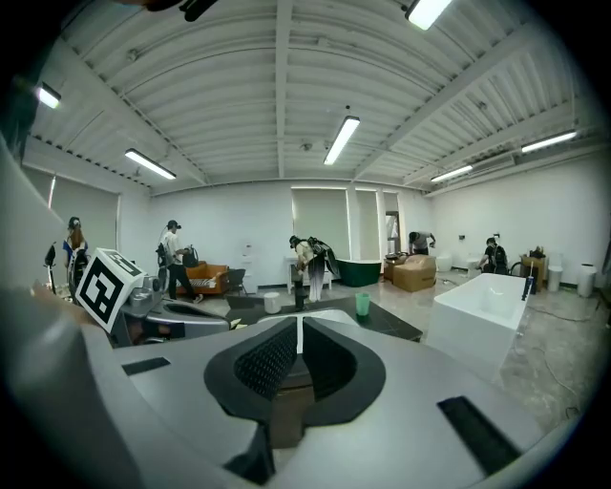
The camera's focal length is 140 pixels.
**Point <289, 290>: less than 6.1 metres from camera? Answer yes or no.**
Yes.

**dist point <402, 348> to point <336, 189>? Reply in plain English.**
The direct distance between point <402, 348> and point <336, 189> works out to 4.16 metres.

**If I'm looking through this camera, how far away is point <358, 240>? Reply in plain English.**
From the lens, point <358, 240> is about 3.85 metres away.

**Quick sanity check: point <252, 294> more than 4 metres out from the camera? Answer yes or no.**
No.

